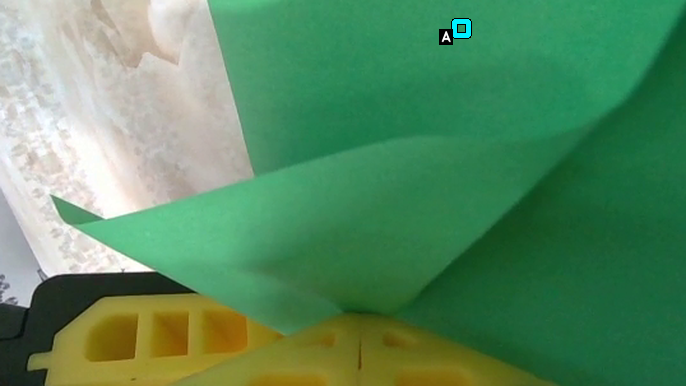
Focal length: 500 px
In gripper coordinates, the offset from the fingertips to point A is 1.2 cm right, 5.8 cm up and 0.5 cm back.
